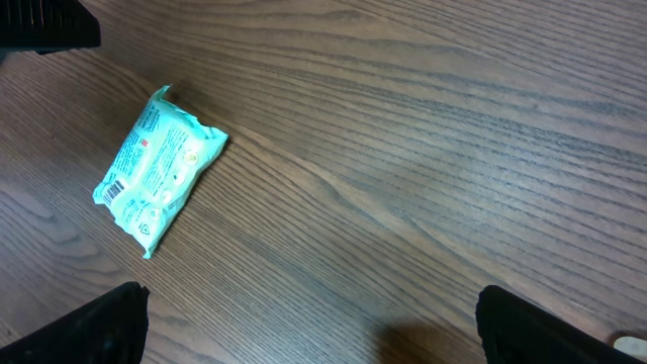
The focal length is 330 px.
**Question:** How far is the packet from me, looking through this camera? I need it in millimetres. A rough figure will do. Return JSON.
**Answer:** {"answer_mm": 261}

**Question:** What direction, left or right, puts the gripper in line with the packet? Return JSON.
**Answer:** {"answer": "left"}

